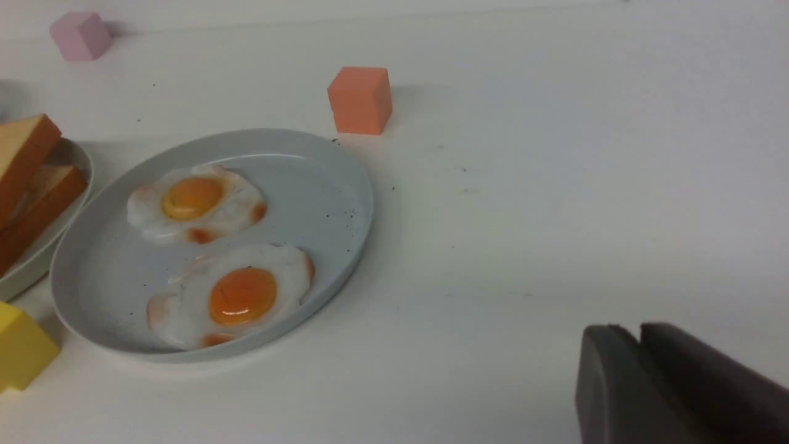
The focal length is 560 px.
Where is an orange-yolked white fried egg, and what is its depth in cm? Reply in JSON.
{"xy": [201, 204], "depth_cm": 36.2}
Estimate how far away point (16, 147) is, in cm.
35.8
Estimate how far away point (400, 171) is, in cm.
38.1
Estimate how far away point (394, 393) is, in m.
0.261
